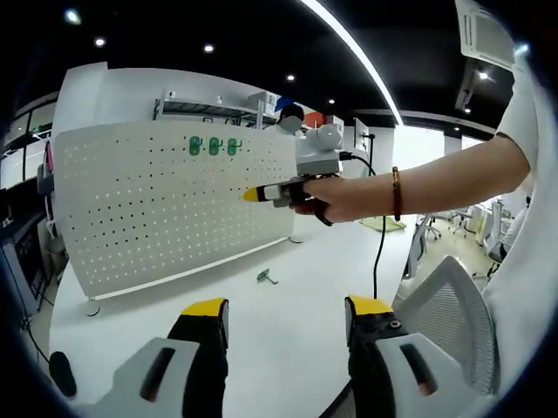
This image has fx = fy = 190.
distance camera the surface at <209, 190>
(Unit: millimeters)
Approx. 420mm.

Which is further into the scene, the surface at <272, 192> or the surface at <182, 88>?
The surface at <182, 88>.

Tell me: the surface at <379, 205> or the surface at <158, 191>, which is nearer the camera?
The surface at <379, 205>.

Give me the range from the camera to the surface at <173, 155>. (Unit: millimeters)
Approx. 329mm.

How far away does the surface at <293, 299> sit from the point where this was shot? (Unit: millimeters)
Approx. 371mm.

